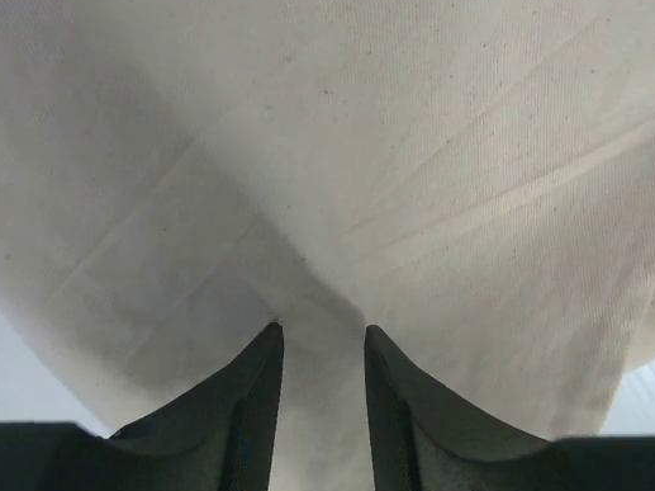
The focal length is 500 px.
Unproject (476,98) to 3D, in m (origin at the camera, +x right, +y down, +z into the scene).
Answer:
(0.040, -0.039, 0.134)

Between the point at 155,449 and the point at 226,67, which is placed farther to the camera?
the point at 226,67

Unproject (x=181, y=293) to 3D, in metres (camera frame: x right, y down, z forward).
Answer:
(-0.045, 0.015, 0.151)

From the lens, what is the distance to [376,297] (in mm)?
154

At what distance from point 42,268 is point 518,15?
147 mm

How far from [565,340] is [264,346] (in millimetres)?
112

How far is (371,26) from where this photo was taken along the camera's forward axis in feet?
0.417

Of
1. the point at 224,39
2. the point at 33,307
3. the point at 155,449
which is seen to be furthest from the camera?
the point at 33,307

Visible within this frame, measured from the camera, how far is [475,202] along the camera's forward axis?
14.4 cm

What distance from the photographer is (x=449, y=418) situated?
0.078 metres

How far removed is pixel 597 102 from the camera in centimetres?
14.0

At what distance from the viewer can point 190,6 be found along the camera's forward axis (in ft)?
0.400

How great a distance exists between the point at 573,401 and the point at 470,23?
0.449ft

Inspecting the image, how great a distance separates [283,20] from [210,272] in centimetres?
7.2

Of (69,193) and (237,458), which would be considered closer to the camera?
(237,458)

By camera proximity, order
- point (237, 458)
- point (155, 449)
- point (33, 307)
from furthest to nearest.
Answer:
point (33, 307), point (237, 458), point (155, 449)

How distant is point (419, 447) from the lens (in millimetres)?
62

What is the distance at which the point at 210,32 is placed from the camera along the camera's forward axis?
0.125 m

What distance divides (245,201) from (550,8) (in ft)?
0.309

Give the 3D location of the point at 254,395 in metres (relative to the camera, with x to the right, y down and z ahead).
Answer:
(-0.014, 0.028, 0.090)

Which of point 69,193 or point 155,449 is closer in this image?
point 155,449

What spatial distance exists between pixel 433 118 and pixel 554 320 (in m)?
0.084

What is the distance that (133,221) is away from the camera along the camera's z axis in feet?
0.461
